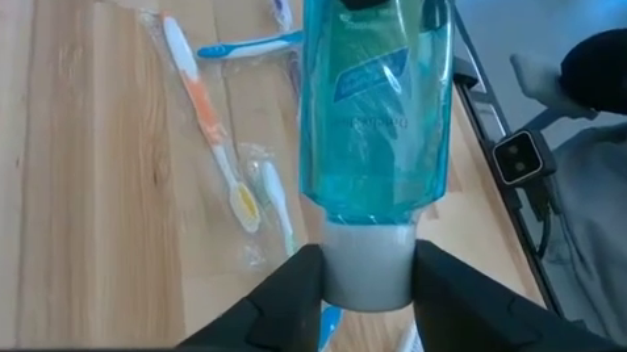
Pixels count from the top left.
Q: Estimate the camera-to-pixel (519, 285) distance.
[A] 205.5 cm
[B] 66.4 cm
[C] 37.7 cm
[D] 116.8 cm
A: [C] 37.7 cm
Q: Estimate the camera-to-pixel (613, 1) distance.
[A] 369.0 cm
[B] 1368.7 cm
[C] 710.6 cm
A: [A] 369.0 cm
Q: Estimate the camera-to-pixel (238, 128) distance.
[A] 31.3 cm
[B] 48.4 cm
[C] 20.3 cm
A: [A] 31.3 cm
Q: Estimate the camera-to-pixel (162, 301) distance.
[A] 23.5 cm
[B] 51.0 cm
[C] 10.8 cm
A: [A] 23.5 cm
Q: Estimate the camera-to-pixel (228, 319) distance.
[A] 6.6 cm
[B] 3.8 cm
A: [A] 6.6 cm
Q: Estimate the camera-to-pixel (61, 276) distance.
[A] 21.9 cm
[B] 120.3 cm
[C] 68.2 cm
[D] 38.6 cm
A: [A] 21.9 cm
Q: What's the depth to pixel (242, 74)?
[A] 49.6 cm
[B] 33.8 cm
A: [B] 33.8 cm
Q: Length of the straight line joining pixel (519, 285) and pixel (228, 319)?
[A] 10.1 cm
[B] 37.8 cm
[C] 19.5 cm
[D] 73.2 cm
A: [B] 37.8 cm
